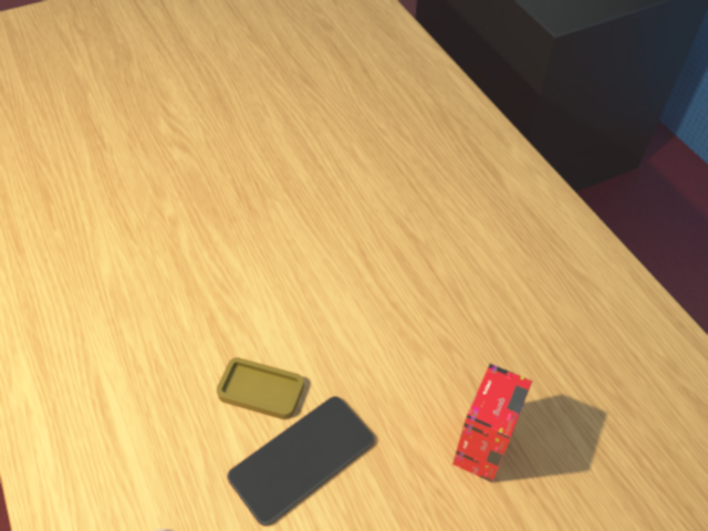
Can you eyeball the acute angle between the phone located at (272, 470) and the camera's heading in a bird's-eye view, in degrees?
50 deg
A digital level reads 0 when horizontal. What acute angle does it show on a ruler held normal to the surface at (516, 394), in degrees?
90 deg
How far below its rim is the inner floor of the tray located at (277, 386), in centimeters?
0.8 centimetres
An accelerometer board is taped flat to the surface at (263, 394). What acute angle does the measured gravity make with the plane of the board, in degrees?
90 deg
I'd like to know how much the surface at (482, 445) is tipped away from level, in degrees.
90 deg
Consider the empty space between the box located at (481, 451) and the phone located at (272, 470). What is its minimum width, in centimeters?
8.5 centimetres
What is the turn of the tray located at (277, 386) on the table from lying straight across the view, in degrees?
17 deg
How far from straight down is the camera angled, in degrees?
38 deg
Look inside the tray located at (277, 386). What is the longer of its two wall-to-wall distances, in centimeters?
7.7 centimetres
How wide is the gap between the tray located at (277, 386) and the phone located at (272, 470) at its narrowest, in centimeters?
1.0 centimetres
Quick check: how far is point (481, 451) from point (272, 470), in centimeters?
21.4 centimetres
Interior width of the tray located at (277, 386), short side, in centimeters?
4.0 centimetres
